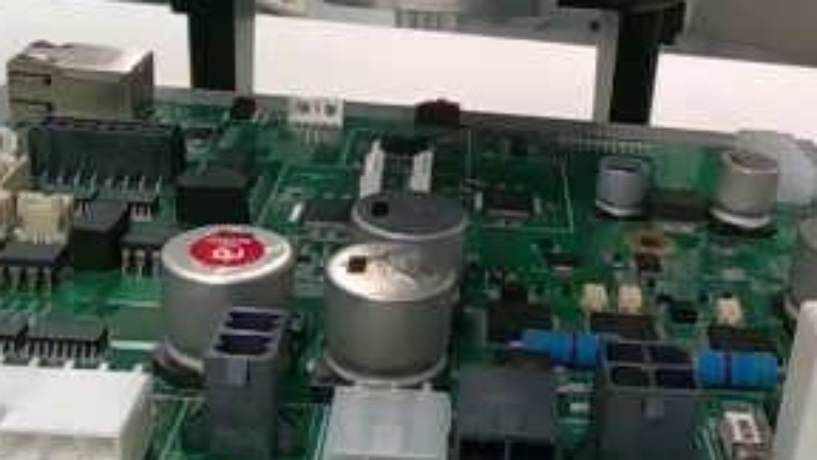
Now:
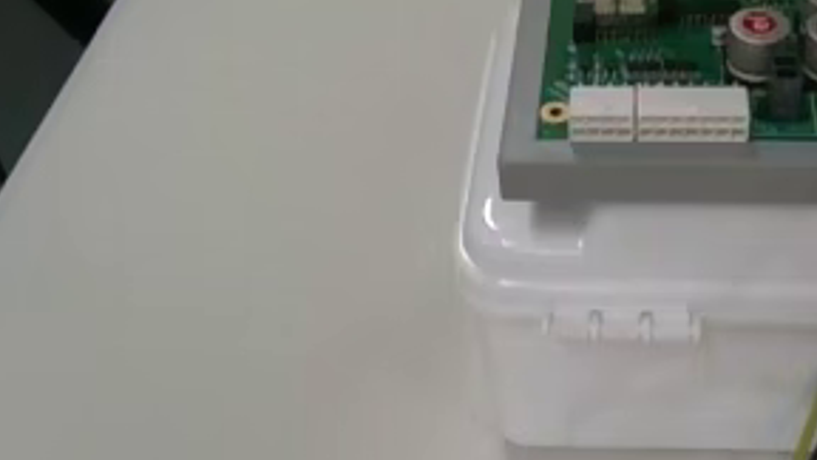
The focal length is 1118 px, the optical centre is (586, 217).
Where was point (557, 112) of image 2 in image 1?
out of view
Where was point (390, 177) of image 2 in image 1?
out of view
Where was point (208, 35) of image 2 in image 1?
out of view
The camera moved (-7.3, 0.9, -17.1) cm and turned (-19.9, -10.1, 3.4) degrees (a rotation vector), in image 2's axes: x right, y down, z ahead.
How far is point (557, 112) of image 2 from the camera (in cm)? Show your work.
In image 1: out of view, so can't triangulate
Depth by eye ≈ 32.2 cm
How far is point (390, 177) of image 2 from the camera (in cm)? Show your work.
In image 1: out of view, so can't triangulate
Depth by eye ≈ 52.8 cm
